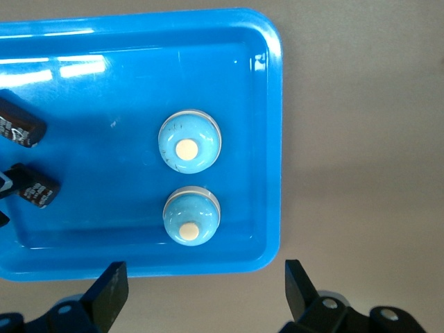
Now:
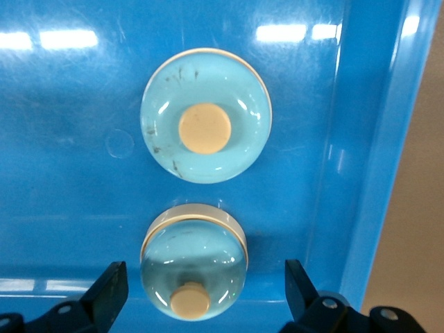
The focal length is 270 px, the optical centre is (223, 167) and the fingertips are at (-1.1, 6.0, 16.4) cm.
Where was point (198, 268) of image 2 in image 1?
[192, 215]
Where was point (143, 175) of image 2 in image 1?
[161, 173]
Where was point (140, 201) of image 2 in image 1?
[161, 186]
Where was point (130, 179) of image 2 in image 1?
[154, 175]
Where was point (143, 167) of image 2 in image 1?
[161, 168]
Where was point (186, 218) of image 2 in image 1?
[184, 193]
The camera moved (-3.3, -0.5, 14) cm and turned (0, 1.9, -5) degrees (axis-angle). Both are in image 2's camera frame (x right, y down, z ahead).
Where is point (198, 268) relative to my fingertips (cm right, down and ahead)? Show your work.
Match in image 1: (192, 215)
Lens distortion: small
Without the rotation = (192, 215) rotated by (0, -1.9, 5) degrees = (179, 212)
Shift in y = 212 − 268 = -56 px
Pixels from centre = 212 − 167 = 45 px
Depth = (focal length × move down − pixels from centre × move ahead) ÷ shift = (270 × (-0.5) − 45 × 14) ÷ (-56) = (-135 − 630) ÷ (-56) = -765 ÷ (-56) = 13.7 cm
Right of the camera = (x − centre x) × depth ÷ focal length = (198 − 223) × 13.7 ÷ 270 = -1.3 cm
Down from the camera = (y − centre y) × depth ÷ focal length = (268 − 167) × 13.7 ÷ 270 = 5.1 cm
Offset = (right, down, depth) − fingertips = (-1.3, 5.1, 13.7) − (-1.1, 6.0, 16.4) = (-0.2, -0.9, -2.7) cm
Between the fingers? maybe
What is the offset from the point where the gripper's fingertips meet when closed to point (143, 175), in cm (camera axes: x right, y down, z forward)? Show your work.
Match in image 1: (161, 173)
Lens distortion: small
Without the rotation = (161, 173) rotated by (0, -1.9, 5) degrees = (151, 167)
Shift in x = 151 − 143 = 8 px, too small to triangulate
Depth ≈ 15.3 cm
Right of the camera = (x − centre x) × depth ÷ focal length = (143 − 223) × 15.3 ÷ 270 = -4.5 cm
Down from the camera = (y − centre y) × depth ÷ focal length = (175 − 167) × 15.3 ÷ 270 = 0.5 cm
Offset = (right, down, depth) − fingertips = (-4.5, 0.5, 15.3) − (-1.1, 6.0, 16.4) = (-3.4, -5.5, -1.1) cm
Between the fingers? no
